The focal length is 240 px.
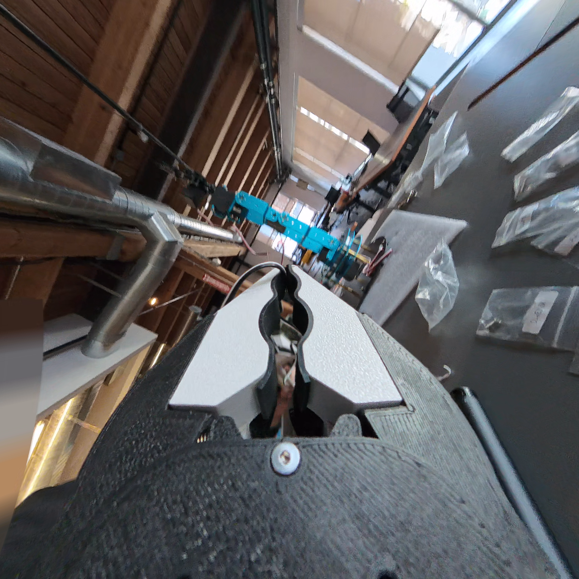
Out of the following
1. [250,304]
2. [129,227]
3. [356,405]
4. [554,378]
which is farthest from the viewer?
[129,227]

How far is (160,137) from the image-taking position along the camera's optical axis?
318.7 cm

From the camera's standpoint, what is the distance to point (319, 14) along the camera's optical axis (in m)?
3.688

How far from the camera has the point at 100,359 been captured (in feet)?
9.729

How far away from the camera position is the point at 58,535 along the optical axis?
0.143 ft

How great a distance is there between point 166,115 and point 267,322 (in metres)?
4.188

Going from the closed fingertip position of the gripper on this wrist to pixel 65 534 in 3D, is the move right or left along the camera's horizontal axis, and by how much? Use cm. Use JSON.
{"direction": "left", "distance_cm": 3.8}

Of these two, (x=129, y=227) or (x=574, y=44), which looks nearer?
(x=574, y=44)

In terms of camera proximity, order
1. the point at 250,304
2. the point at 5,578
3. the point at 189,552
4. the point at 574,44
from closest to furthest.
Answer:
the point at 189,552 < the point at 250,304 < the point at 5,578 < the point at 574,44

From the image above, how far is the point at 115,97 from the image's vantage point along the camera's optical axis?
2.143 m

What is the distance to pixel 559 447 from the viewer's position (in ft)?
0.402

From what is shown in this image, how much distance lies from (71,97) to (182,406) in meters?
3.211

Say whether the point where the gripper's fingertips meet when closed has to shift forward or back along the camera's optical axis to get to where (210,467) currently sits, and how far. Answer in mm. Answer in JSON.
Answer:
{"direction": "back", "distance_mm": 104}

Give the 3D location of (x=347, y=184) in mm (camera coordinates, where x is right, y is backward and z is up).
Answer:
(1167, -4858, 2096)

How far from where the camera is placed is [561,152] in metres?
0.205

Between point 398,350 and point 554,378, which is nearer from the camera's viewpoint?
point 398,350

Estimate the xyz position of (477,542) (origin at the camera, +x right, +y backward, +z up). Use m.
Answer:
(0.031, -0.040, -0.042)

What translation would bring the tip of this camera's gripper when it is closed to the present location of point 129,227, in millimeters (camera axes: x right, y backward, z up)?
(-1985, -2858, 755)

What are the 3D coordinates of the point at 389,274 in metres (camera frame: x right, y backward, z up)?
(0.162, -0.393, 0.025)

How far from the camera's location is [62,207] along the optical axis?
1.724 meters

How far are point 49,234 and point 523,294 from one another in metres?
2.650

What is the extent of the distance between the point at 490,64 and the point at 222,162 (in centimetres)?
518.5

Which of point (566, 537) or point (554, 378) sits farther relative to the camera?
point (554, 378)

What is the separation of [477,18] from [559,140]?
4.610 meters

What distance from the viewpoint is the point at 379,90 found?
4254 millimetres

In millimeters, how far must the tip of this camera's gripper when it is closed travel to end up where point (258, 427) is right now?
245

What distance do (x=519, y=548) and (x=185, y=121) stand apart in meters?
4.080
